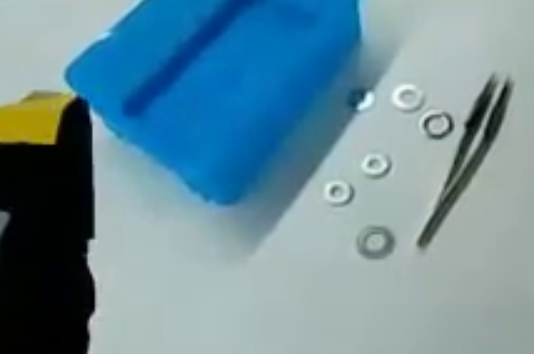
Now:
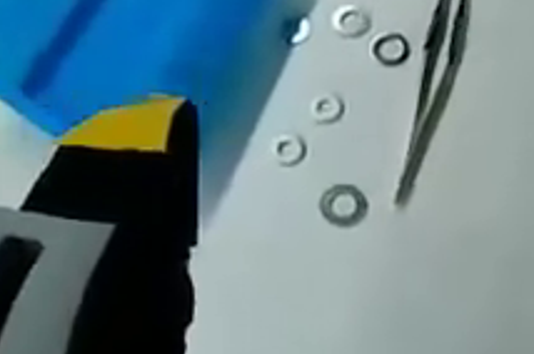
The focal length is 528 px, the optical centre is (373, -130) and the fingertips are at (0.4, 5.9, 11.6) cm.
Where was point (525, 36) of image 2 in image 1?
out of view
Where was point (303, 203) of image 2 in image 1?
[343, 239]
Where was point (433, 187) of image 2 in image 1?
[454, 237]
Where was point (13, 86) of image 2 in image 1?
[117, 111]
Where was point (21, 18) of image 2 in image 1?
[130, 57]
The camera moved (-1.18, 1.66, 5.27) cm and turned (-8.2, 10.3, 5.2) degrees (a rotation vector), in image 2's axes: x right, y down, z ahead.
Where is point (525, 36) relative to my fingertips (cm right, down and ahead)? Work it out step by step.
Same point in image 1: out of view, so can't triangulate
Depth: about 24.9 cm
Right of the camera: about 7.7 cm
Down from the camera: about 8.4 cm
Offset = (right, down, depth) - fingertips = (7.7, 8.4, 24.9) - (0.4, 5.9, 11.6) = (7.3, 2.5, 13.3) cm
Would the fingertips close on that exact spot? no
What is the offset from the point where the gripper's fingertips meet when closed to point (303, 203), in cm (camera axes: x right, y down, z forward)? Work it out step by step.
Same point in image 1: (343, 239)
Lens distortion: too large to triangulate
Depth: about 18.8 cm
Right of the camera: about -2.9 cm
Down from the camera: about 14.0 cm
Offset = (right, down, depth) - fingertips = (-2.9, 14.0, 18.8) - (0.4, 5.9, 11.6) = (-3.3, 8.1, 7.2) cm
Would the fingertips close on that exact spot? no
